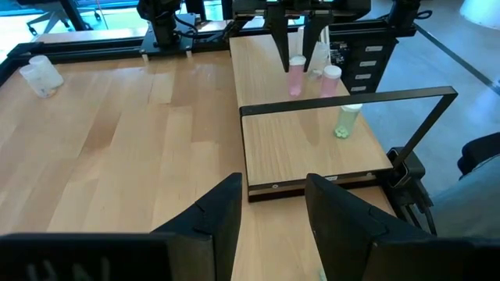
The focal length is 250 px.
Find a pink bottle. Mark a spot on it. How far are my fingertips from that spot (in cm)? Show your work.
Where the fingertips would meet: pixel (275, 187), depth ≈ 11.0 cm
Pink bottle: pixel (298, 61), depth ≈ 36.5 cm
Ahead = object depth - fingertip depth = 36.5 - 11.0 = 25.5 cm
Right of the fingertips ≈ 5.6 cm
Down from the fingertips ≈ -13.7 cm
Straight-line distance = √(ahead² + right² + down²) = √(25.5² + 5.6² + (-13.7)²) = 29.5 cm
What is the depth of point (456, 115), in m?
1.69
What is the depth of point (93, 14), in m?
2.81
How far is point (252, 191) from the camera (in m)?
0.34
